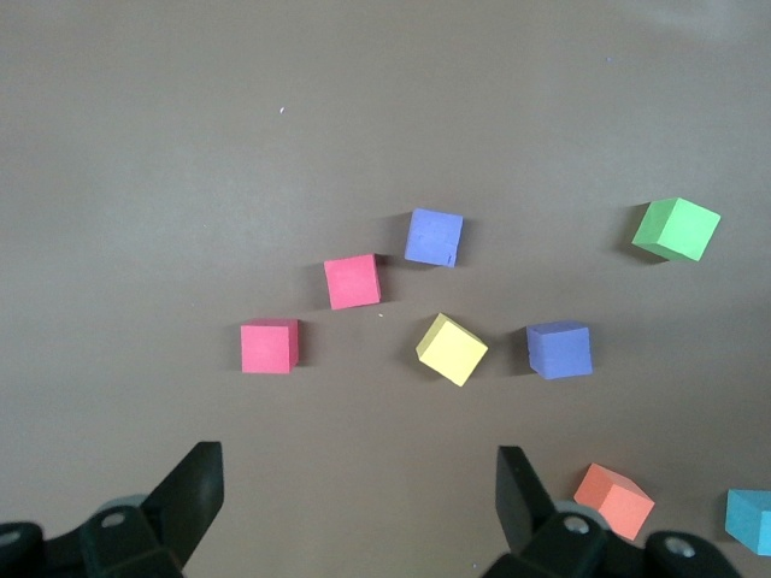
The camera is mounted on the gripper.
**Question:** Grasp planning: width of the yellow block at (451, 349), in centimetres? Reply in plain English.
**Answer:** Measured across, the yellow block at (451, 349) comes to 7.2 centimetres.

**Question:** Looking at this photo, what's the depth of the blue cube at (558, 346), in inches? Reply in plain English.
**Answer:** The blue cube at (558, 346) appears at a camera distance of 22.6 inches.

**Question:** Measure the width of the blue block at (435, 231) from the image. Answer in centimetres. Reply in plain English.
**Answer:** Edge to edge, the blue block at (435, 231) spans 6.1 centimetres.

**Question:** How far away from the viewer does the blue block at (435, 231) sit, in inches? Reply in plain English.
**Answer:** The estimated depth of the blue block at (435, 231) from the camera is 22.0 inches.

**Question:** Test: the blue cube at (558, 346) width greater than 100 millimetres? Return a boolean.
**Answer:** false

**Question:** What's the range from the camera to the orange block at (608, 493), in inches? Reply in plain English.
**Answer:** In camera coordinates, the orange block at (608, 493) has a depth of 23.4 inches.

